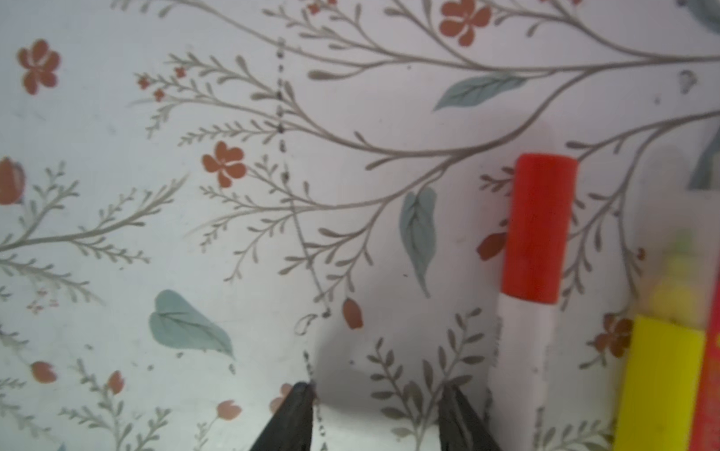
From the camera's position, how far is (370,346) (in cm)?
9.9

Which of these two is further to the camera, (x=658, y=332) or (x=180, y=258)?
(x=180, y=258)

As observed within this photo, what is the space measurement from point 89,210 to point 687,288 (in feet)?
0.63

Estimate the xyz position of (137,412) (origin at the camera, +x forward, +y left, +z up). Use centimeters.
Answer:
(10.9, 7.9, -6.2)

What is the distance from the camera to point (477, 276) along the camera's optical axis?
0.10 m

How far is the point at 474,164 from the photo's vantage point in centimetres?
9.5

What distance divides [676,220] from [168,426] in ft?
0.59

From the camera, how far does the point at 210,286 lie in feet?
0.34

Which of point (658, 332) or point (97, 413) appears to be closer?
point (658, 332)

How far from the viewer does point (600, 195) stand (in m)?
0.09

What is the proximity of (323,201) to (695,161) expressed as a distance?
118 millimetres

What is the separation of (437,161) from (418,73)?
27 mm

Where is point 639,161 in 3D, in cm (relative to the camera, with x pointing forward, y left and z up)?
(8.9, -8.8, 1.9)

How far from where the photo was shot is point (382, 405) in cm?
9.9

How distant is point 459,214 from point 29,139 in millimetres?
152

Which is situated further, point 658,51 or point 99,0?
point 99,0

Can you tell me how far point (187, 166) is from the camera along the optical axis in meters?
0.10

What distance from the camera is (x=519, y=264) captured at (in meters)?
0.08

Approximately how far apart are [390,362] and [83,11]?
0.15 metres

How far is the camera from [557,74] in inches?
3.59

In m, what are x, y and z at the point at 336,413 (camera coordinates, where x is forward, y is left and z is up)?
(0.101, 0.008, -0.060)
